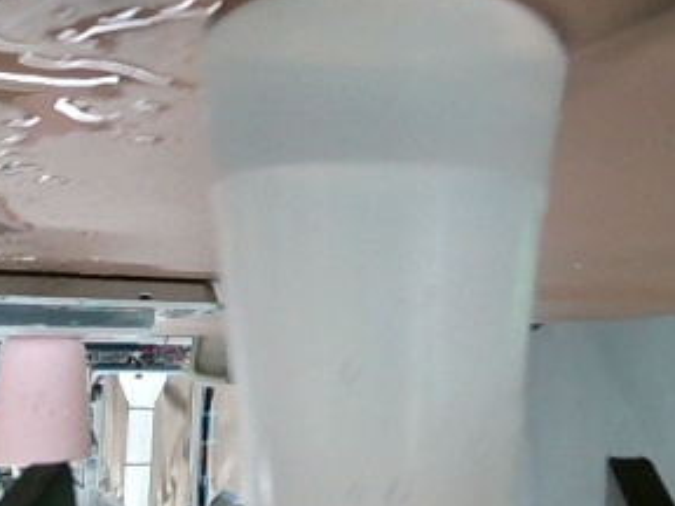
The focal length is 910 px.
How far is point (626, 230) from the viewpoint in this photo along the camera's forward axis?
1.411ft

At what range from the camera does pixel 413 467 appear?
145 millimetres

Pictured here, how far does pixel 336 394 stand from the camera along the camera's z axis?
0.147 m

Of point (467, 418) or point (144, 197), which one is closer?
point (467, 418)

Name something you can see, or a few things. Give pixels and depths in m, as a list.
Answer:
- pink cup (33, 404): 0.641 m

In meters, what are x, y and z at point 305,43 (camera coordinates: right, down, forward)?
(-0.005, -0.035, 0.149)

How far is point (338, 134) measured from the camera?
0.486 ft

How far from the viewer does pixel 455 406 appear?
0.148 m

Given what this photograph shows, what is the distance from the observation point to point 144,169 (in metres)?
0.300

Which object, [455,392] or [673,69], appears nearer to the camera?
[455,392]

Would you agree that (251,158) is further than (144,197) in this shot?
No

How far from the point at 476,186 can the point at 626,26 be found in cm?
4.6

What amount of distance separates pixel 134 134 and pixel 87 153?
31 millimetres

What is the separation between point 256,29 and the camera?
15.5cm

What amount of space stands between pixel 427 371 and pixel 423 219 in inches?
0.95

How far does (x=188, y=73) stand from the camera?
19.7cm

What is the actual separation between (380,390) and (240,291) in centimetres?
3.0

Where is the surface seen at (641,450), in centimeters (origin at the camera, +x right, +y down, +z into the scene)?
(62.6, 40.5, 188.1)
